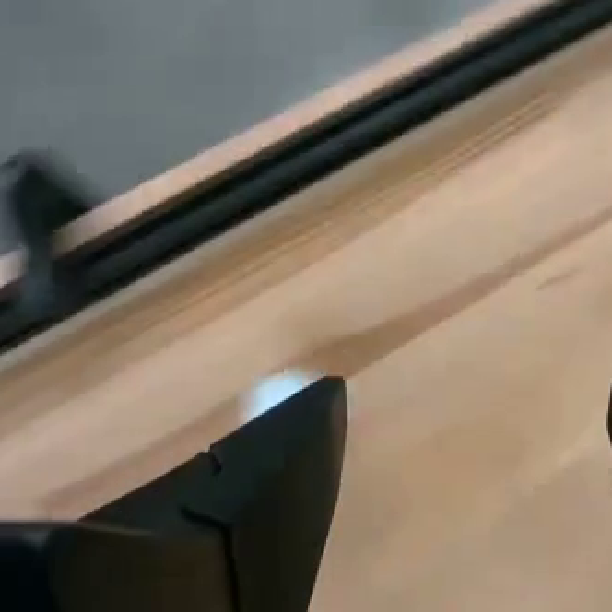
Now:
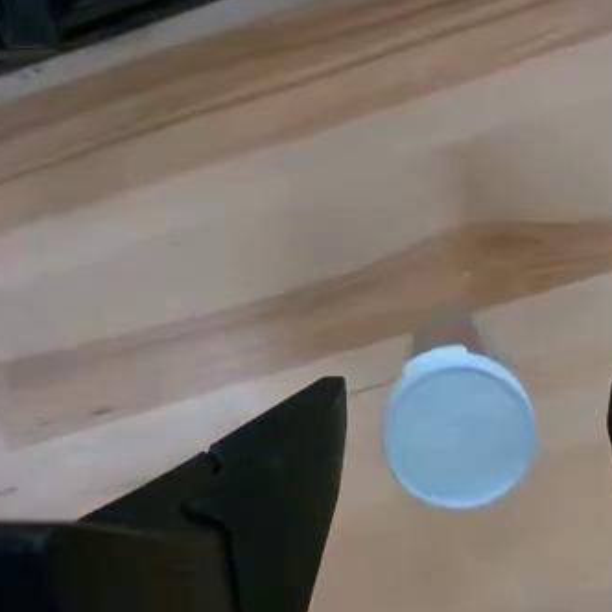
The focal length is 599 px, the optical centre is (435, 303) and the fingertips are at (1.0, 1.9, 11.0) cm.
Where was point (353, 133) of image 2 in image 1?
[233, 317]
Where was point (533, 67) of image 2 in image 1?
[323, 262]
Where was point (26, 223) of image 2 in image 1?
[60, 406]
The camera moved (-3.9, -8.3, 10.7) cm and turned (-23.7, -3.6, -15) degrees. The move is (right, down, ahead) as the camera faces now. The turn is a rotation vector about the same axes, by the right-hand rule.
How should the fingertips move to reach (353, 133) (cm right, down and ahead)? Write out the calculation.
Match in image 1: (233, 317)
Lens distortion: small
Corrected for the turn = (233, 317) rotated by (23.7, 3.6, 15) degrees = (294, 7)
Shift in y = 7 - 133 = -126 px
Pixels from centre = 7 - 303 = -296 px
Depth = (focal length × move down - pixels from centre × move ahead) / shift = (599 × (-8.3) - (-296) × 10.7) / (-126) = (-4971.7 - (-3167.2)) / (-126) = -1804.5 / (-126) = 14.3 cm
Right of the camera = (x - centre x) × depth / focal length = (353 - 435) × 14.3 / 599 = -2.0 cm
Down from the camera = (y - centre y) × depth / focal length = (133 - 303) × 14.3 / 599 = -4.1 cm
From the fingertips = (right, down, depth) - fingertips = (-2.0, -4.1, 14.3) - (1.0, 1.9, 11.0) = (-3.0, -6.0, 3.3) cm
Is that point where the fingertips would close? no
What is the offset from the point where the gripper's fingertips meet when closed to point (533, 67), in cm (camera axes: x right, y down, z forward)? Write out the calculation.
Match in image 1: (323, 262)
Lens distortion: small
Corrected for the turn = (323, 262) rotated by (23.7, 3.6, 15) degrees = (401, -33)
Shift in x = 401 - 533 = -132 px
Pixels from centre = 401 - 435 = -34 px
Depth = (focal length × move right - pixels from centre × move ahead) / shift = (599 × (-3.9) - (-34) × 10.7) / (-132) = (-2336.1 - (-363.8)) / (-132) = -1972.3 / (-132) = 14.9 cm
Right of the camera = (x - centre x) × depth / focal length = (533 - 435) × 14.9 / 599 = 2.4 cm
Down from the camera = (y - centre y) × depth / focal length = (67 - 303) × 14.9 / 599 = -5.9 cm
From the fingertips = (right, down, depth) - fingertips = (2.4, -5.9, 14.9) - (1.0, 1.9, 11.0) = (1.4, -7.8, 3.9) cm
Is that point where the fingertips would close? no
